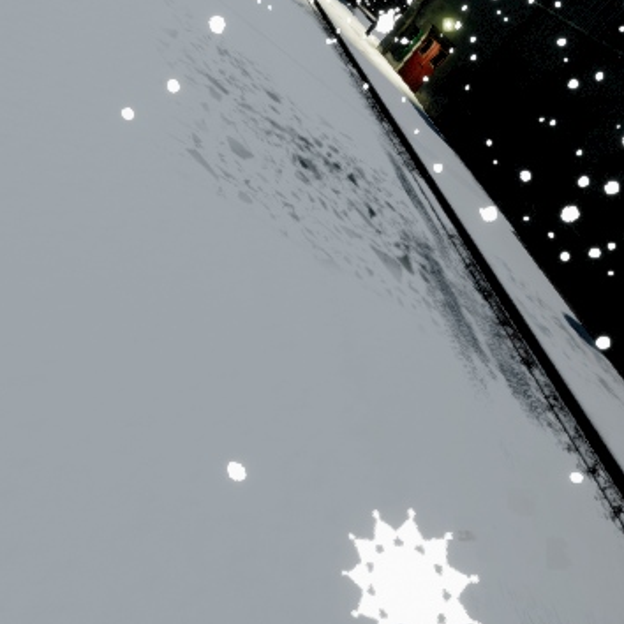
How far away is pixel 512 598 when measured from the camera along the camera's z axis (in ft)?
14.2

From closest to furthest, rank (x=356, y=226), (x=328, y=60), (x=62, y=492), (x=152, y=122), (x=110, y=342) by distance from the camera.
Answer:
(x=62, y=492)
(x=110, y=342)
(x=152, y=122)
(x=356, y=226)
(x=328, y=60)

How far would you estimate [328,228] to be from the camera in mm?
7226

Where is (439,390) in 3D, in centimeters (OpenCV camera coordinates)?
(133, 85, 613)

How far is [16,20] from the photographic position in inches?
207

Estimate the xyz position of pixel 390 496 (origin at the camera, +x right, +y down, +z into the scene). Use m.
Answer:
(0.56, 1.37, 4.17)

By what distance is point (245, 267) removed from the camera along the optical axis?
5019mm

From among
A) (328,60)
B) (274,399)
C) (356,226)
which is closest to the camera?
(274,399)

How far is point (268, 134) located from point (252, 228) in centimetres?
303

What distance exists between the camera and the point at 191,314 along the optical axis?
3993 millimetres

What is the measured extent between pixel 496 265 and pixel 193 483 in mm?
9541

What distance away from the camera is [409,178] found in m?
13.2

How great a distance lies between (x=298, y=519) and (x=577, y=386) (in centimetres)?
707

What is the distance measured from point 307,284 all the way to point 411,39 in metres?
24.9

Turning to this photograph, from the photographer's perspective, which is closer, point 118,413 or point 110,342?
point 118,413

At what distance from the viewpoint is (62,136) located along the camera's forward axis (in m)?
4.43

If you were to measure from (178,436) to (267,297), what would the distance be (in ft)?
6.63

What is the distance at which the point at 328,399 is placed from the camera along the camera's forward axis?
448 cm

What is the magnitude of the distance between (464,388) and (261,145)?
4094 mm

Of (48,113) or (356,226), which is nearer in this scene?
(48,113)

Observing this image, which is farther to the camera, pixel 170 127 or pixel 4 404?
pixel 170 127

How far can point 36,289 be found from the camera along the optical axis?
313 cm

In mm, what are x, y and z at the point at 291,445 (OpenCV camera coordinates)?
(-152, 905, 3773)
